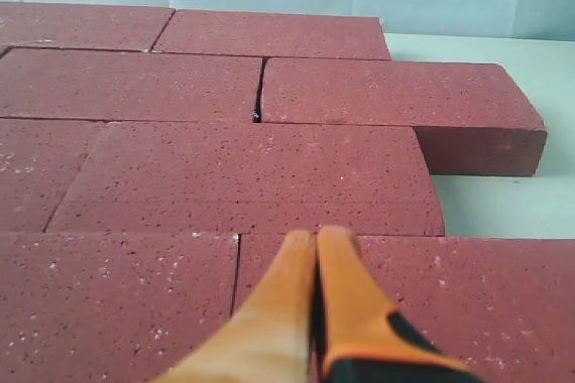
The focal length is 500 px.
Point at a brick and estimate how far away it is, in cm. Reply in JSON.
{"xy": [478, 127], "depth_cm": 39.8}
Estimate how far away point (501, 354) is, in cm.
23.6
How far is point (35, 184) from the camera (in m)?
0.320
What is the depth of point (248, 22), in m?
0.556
